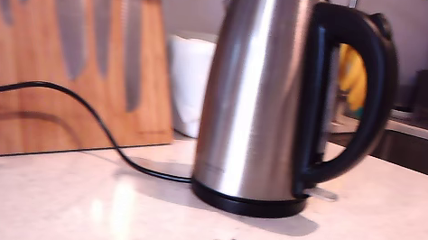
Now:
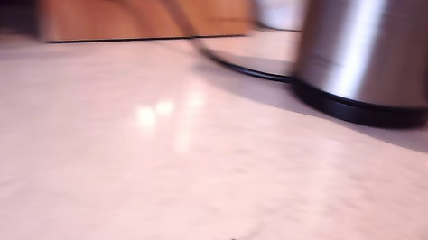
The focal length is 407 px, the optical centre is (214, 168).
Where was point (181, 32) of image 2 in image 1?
[110, 144]
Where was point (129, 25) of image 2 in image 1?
[64, 140]
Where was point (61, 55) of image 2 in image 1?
[1, 166]
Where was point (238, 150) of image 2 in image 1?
[137, 238]
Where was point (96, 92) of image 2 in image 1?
[26, 196]
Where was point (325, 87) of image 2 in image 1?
[215, 187]
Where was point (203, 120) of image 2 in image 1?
[114, 216]
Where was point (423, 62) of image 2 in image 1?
[281, 168]
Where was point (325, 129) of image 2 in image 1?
[213, 220]
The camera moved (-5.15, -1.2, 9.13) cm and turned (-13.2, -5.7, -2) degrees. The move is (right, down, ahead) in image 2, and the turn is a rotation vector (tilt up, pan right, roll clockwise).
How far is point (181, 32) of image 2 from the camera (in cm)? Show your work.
Match in image 1: (110, 144)
Lens distortion: small
Corrected for the turn = (110, 144) rotated by (13.2, 5.7, 2) degrees = (152, 45)
Parallax in x = 152 - 181 = -29 px
Pixels from centre = 152 - 214 = -62 px
Depth = (focal length · move right - pixels from centre · move ahead) / parallax = (407 · (-5.15) - (-62) · 9.13) / (-29) = (-2096.05 - (-566.06)) / (-29) = -1529.99 / (-29) = 52.8 cm
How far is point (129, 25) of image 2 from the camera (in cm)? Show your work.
Match in image 1: (64, 140)
Lens distortion: small
Corrected for the turn = (64, 140) rotated by (13.2, 5.7, 2) degrees = (106, 40)
Parallax in x = 106 - 129 = -23 px
Pixels from centre = 106 - 214 = -108 px
Depth = (focal length · move right - pixels from centre · move ahead) / parallax = (407 · (-5.15) - (-108) · 9.13) / (-23) = (-2096.05 - (-986.04)) / (-23) = -1110.01 / (-23) = 48.3 cm
